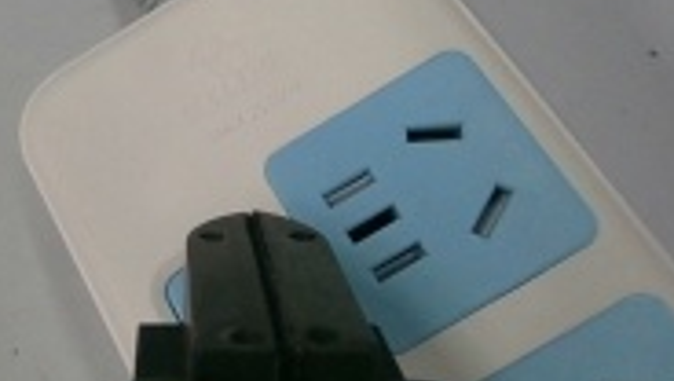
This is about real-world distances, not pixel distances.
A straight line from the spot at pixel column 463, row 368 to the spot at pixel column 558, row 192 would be 2.7 centimeters long.
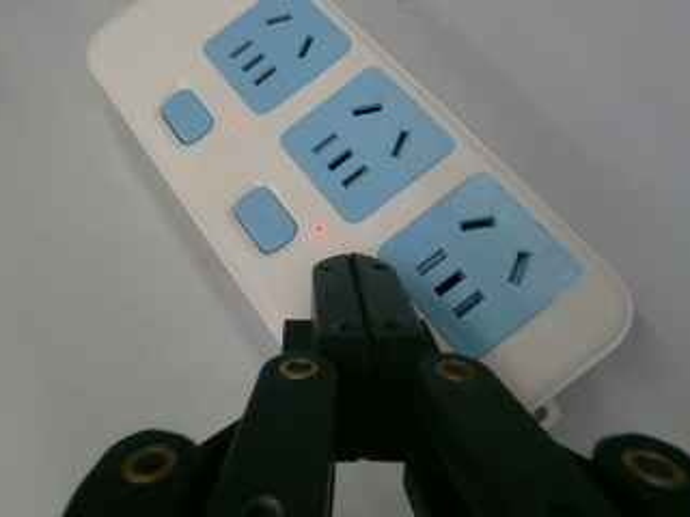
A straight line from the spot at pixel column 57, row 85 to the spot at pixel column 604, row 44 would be 20.1 centimeters long.
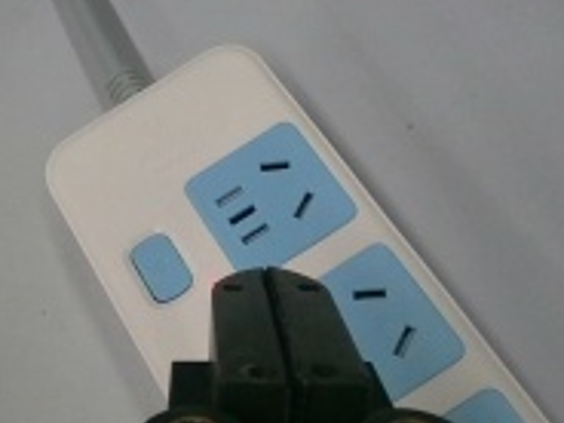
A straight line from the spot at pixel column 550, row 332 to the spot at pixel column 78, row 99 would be 16.4 centimeters long.
